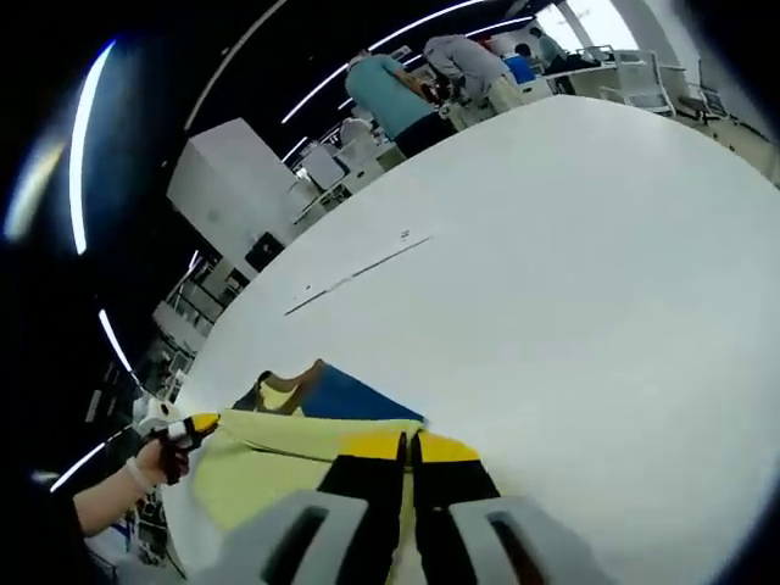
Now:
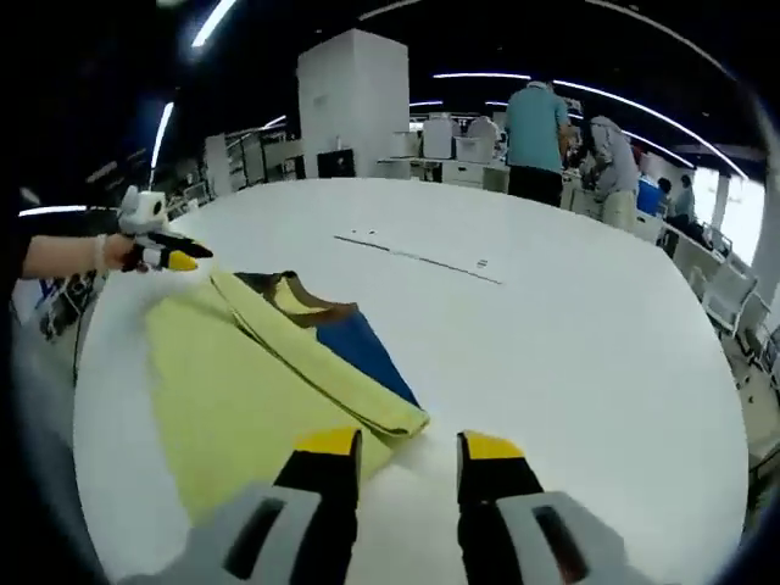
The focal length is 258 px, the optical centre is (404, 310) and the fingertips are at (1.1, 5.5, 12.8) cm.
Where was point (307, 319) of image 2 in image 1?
[291, 403]
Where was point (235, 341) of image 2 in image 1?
[255, 462]
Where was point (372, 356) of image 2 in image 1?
[353, 398]
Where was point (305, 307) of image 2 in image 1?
[286, 394]
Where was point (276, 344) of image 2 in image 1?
[279, 443]
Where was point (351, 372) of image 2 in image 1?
[342, 426]
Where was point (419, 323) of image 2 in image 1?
[378, 334]
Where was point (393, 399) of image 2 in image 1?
[383, 426]
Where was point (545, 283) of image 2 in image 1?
[470, 203]
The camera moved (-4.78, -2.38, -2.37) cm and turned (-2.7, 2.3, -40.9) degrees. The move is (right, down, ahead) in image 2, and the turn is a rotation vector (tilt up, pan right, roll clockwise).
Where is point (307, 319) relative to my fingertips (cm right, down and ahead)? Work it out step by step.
Match in image 1: (291, 403)
Lens distortion: too large to triangulate
Depth by eye ≈ 23.1 cm
Right of the camera ≈ -9.2 cm
Down from the camera ≈ 0.9 cm
Offset = (right, down, depth) − fingertips = (-9.2, 0.9, 23.1) − (1.1, 5.5, 12.8) = (-10.3, -4.6, 10.3) cm
Between the fingers? no
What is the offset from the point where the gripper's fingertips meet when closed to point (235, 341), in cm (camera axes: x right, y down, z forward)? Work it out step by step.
Match in image 1: (255, 462)
Lens distortion: too large to triangulate
Depth by eye ≈ 20.8 cm
Right of the camera ≈ -16.3 cm
Down from the camera ≈ 3.0 cm
Offset = (right, down, depth) − fingertips = (-16.3, 3.0, 20.8) − (1.1, 5.5, 12.8) = (-17.4, -2.5, 8.0) cm
Between the fingers? no
